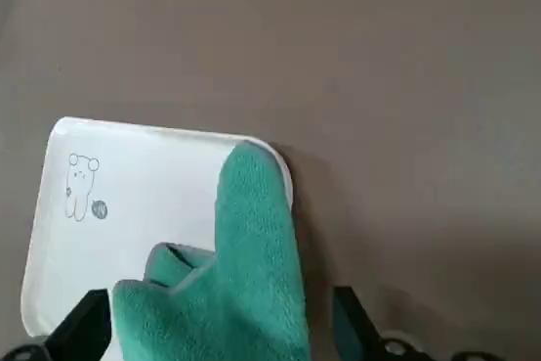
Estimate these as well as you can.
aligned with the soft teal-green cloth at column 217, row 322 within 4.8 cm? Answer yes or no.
yes
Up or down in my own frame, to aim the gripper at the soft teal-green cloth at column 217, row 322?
down
